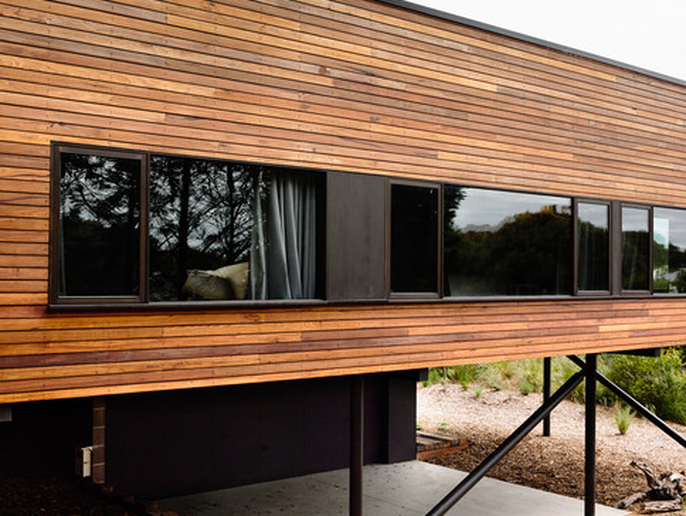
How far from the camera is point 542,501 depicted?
409 inches

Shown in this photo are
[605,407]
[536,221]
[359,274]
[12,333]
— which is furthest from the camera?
[605,407]

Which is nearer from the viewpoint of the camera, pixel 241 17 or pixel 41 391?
pixel 41 391

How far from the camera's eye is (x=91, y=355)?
5167 mm

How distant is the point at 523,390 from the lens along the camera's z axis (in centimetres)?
1755

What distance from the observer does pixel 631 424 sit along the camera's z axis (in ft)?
48.4

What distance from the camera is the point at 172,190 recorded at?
5575 millimetres

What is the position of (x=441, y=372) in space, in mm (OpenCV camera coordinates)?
(2475, 2888, 19961)

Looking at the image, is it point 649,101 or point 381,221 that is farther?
point 649,101

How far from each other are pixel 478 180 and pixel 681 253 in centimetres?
372

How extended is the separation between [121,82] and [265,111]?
121 cm

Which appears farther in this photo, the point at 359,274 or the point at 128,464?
the point at 128,464

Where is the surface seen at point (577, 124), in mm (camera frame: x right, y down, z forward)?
(2543, -1457, 8657)

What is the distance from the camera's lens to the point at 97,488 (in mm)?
5938

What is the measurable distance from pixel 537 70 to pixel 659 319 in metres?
3.52

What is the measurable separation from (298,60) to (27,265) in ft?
9.06

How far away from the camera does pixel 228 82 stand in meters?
5.92

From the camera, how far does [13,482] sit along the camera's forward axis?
5.94m

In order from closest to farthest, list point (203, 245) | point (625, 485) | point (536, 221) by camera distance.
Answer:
point (203, 245) < point (536, 221) < point (625, 485)

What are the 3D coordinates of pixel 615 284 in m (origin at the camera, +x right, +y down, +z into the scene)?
(3.10, 0.30, 9.07)

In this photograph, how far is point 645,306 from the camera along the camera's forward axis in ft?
31.0

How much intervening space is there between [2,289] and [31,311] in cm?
23

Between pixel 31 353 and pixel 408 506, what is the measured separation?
6.14m
